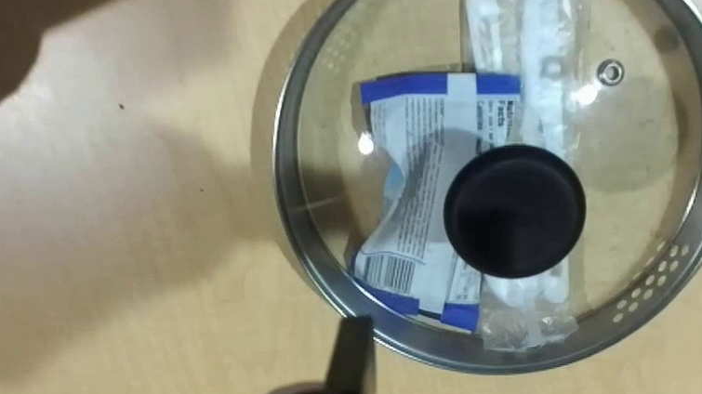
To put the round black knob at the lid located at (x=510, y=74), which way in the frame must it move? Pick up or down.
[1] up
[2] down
1
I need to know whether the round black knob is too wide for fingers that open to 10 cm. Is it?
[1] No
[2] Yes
1
